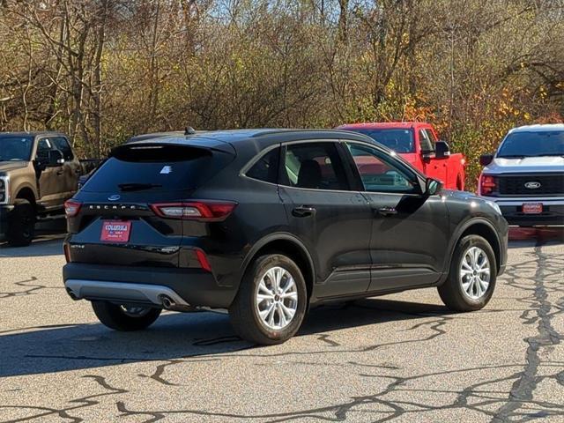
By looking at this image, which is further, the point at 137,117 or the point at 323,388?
the point at 137,117

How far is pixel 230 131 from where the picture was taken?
9141 mm

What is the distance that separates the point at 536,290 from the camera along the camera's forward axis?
11.5 m

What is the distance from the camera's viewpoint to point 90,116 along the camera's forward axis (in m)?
26.0

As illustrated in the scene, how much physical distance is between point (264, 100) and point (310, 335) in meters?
17.1

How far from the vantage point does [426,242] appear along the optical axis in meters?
9.67

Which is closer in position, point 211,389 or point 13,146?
point 211,389

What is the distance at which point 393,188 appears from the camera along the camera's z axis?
378 inches

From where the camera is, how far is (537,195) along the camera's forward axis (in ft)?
55.3

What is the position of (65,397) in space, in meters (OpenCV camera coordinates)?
(-1.38, 1.19, 6.80)

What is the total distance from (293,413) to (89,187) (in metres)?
3.24

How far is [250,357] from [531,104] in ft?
72.2

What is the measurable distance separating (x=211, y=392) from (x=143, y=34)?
760 inches

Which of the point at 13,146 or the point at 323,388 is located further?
the point at 13,146

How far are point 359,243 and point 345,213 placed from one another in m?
0.32

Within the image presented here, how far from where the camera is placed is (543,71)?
30500mm

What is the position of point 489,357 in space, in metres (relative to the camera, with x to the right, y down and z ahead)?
(1.54, 1.08, 7.89)

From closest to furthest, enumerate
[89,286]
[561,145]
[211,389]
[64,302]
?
1. [211,389]
2. [89,286]
3. [64,302]
4. [561,145]

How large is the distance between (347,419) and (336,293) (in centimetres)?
279

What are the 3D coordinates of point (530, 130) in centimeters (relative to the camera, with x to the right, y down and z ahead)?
(433, -140, 1856)

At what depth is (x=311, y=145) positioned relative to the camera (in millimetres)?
9102

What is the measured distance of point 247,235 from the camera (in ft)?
26.8

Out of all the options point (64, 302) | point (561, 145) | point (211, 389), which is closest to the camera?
point (211, 389)
